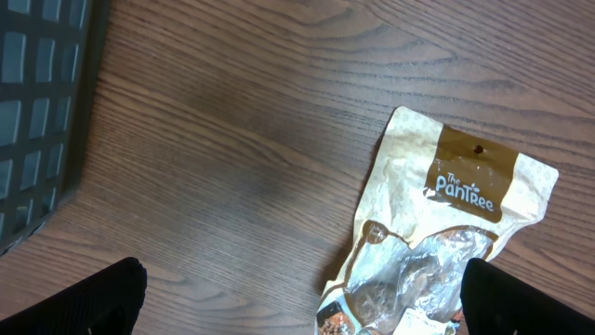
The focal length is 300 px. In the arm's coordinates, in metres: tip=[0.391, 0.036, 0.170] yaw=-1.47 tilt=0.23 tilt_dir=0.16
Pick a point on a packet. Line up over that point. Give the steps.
Packet: at (457, 191)
Spot straight below the gripper: (300, 162)
Gap right in the picture ≈ 0.131 m
Gap up in the picture ≈ -0.018 m
Picture right, in the arm's axes = (cos(yaw), sin(yaw)) = (cos(-1.47), sin(-1.47)) = (0.101, -0.995)
Picture up, in the arm's axes = (-sin(yaw), cos(yaw)) = (0.995, 0.101)
Move = gap right × picture right + gap up × picture up = 0.131 × (0.101, -0.995) + (-0.018) × (0.995, 0.101) = (-0.005, -0.132) m
New position = tip + move = (0.391, 0.036) + (-0.005, -0.132) = (0.386, -0.096) m
Distance to move = √((-0.005)² + (-0.132)²) = 0.132 m
Lined up before the move (within 0.02 m)? 0.132 ≥ 0.02, so no
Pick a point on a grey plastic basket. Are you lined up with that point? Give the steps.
Grey plastic basket: at (52, 29)
Spot straight below the gripper: (300, 162)
Gap right in the picture ≈ -0.149 m
Gap up in the picture ≈ 0.094 m
Picture right, in the arm's axes = (cos(yaw), sin(yaw)) = (cos(-1.47), sin(-1.47)) = (0.101, -0.995)
Picture up, in the arm's axes = (-sin(yaw), cos(yaw)) = (0.995, 0.101)
Move = gap right × picture right + gap up × picture up = -0.149 × (0.101, -0.995) + 0.094 × (0.995, 0.101) = (0.078, 0.158) m
New position = tip + move = (0.391, 0.036) + (0.078, 0.158) = (0.469, 0.194) m
Distance to move = √(0.078² + 0.158²) = 0.176 m
Lined up (within 0.02 m)? 0.176 ≥ 0.02, so no
